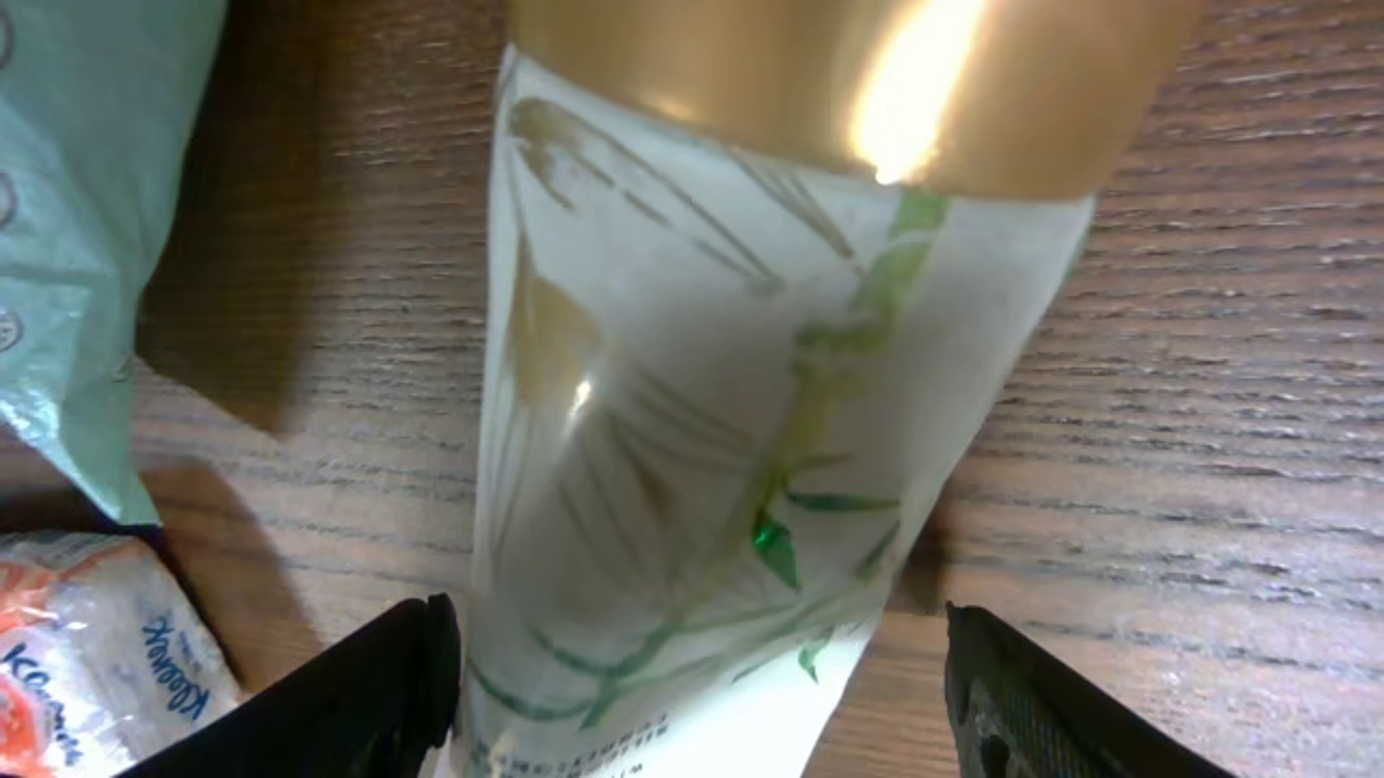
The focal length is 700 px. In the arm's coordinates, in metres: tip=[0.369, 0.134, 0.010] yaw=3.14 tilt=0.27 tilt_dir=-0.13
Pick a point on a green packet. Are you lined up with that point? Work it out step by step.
Green packet: pixel (102, 61)
Going straight down, the gripper lands at: (718, 560)
Offset right in the image ~ -0.068 m
Offset up in the image ~ 0.073 m
Image right, in the arm's axes = (cos(yaw), sin(yaw)) = (cos(3.14), sin(3.14)) = (-1.000, 0.002)
Image up, in the arm's axes = (-sin(yaw), cos(yaw)) = (-0.002, -1.000)
Move = offset right * image right + offset up * image up = -0.068 * (-1.000, 0.002) + 0.073 * (-0.002, -1.000) = (0.068, -0.073) m
Goal = tip + move = (0.369, 0.134) + (0.068, -0.073) = (0.437, 0.061) m
Distance to move = sqrt(0.068**2 + (-0.073)**2) = 0.100 m
Lined up (within 0.02 m)? 0.100 >= 0.02, so no
